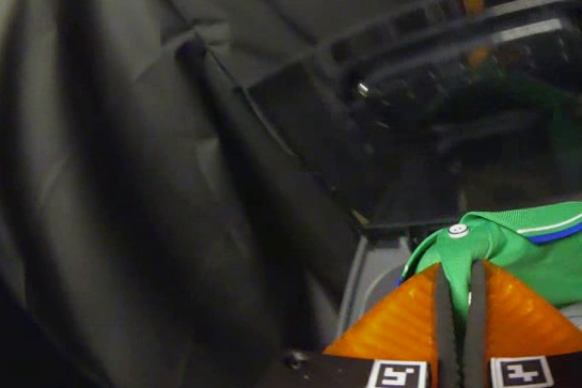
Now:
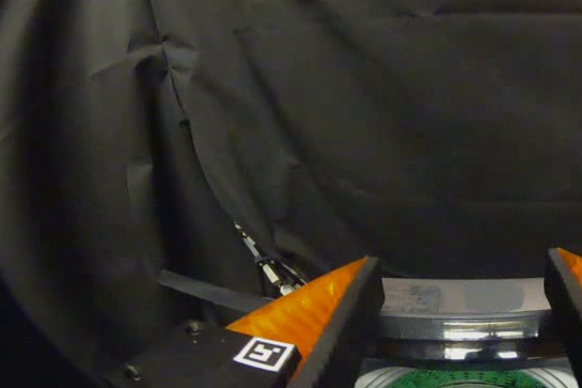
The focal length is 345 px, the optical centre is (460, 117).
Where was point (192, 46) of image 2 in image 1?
[222, 20]
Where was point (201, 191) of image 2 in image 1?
[272, 149]
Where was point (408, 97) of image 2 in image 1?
out of view
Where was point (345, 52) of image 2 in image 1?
out of view
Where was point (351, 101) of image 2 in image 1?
[386, 15]
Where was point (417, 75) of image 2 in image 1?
out of view
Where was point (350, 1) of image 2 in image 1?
out of view
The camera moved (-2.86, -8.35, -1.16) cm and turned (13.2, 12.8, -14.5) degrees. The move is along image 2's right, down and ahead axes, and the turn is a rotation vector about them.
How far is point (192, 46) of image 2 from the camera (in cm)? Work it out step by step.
In image 1: (222, 20)
Lens distortion: too large to triangulate
Estimated depth ≈ 49.8 cm
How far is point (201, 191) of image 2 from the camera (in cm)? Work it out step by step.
In image 1: (272, 149)
Lens distortion: too large to triangulate
Estimated depth ≈ 56.7 cm
